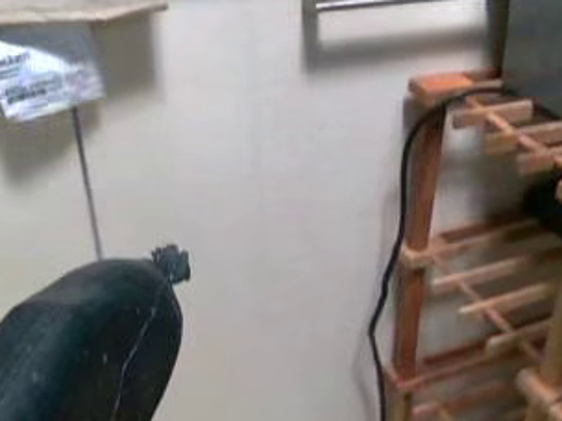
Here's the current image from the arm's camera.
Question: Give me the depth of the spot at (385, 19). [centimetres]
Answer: approximately 61.2 cm

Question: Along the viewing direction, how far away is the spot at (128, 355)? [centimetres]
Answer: approximately 8.3 cm

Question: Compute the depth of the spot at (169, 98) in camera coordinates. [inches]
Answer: approximately 22.4 in

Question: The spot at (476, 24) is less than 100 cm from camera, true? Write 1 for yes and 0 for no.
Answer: 1

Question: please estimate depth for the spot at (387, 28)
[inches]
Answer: approximately 24.2 in

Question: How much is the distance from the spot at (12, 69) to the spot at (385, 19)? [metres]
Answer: approximately 0.289 m

